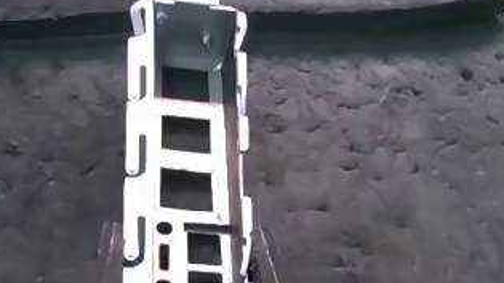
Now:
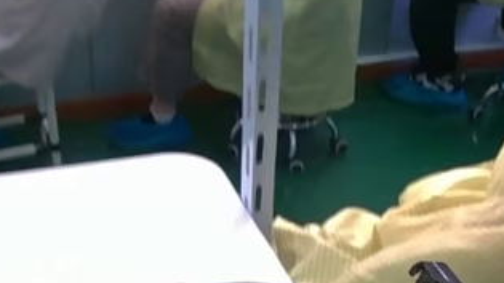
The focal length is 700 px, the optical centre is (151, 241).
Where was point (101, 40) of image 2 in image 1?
out of view
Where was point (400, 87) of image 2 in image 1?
out of view
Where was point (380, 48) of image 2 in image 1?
out of view
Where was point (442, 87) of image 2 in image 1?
out of view
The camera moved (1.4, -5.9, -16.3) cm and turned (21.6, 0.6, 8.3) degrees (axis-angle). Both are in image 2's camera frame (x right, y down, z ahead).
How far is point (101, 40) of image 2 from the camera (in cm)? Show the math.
In image 1: out of view, so can't triangulate
Depth by eye ≈ 259.0 cm
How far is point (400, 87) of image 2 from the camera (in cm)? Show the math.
In image 1: out of view, so can't triangulate
Depth by eye ≈ 274.7 cm
